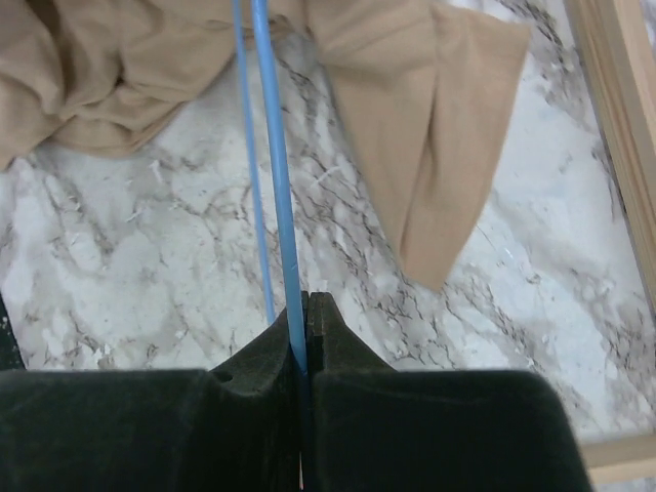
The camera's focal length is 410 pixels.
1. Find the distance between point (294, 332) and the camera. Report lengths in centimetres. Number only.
10.0
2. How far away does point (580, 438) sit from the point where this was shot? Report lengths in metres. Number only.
0.274
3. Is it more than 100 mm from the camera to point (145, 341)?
yes
